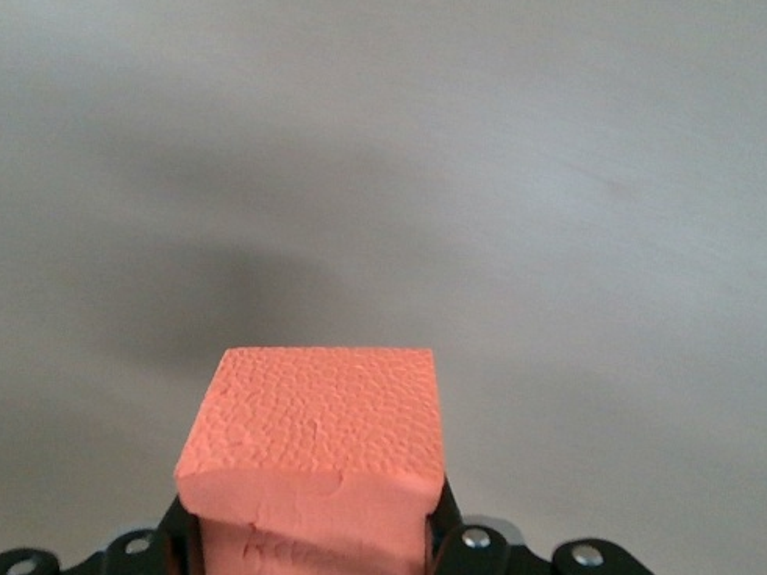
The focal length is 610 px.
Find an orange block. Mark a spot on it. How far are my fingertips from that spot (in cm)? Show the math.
Where the fingertips would meet: pixel (320, 485), depth ~ 16.4 cm
Orange block: pixel (310, 472), depth ~ 11.9 cm
Ahead = object depth - fingertip depth = 11.9 - 16.4 = -4.5 cm
Right of the fingertips ~ 0.1 cm
Down from the fingertips ~ -1.9 cm
Distance = sqrt(ahead**2 + right**2 + down**2) = sqrt((-4.5)**2 + 0.1**2 + (-1.9)**2) = 4.9 cm
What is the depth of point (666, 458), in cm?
31.9
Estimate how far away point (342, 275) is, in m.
0.317
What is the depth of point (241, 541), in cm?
12.3
